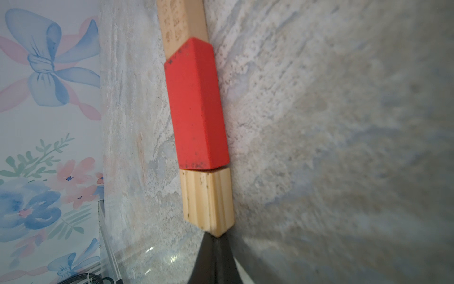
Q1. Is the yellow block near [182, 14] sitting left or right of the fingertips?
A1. left

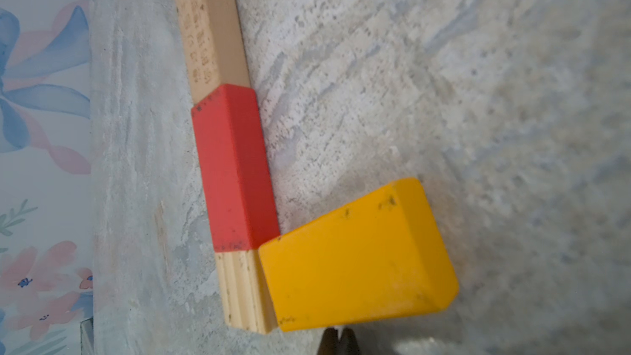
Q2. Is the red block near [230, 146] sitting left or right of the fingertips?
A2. left

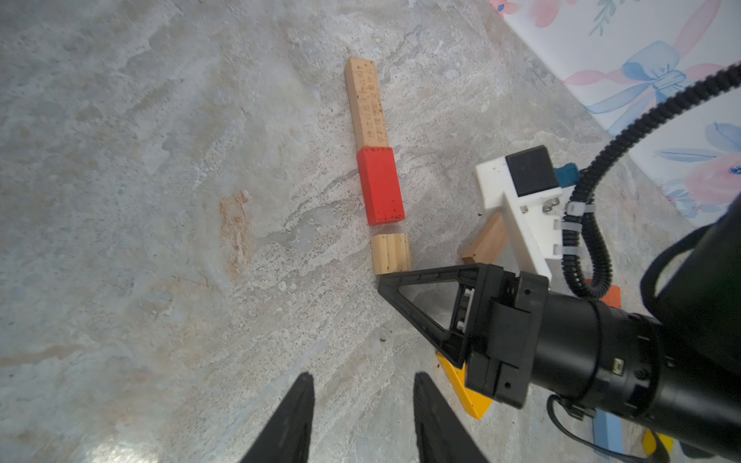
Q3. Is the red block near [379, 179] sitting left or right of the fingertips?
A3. right

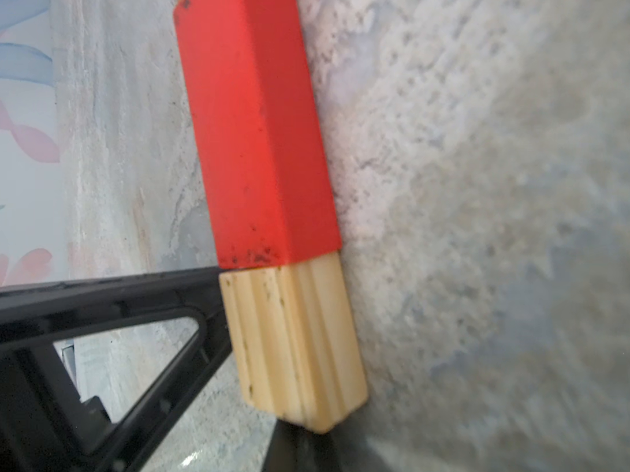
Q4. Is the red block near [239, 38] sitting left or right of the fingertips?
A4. left

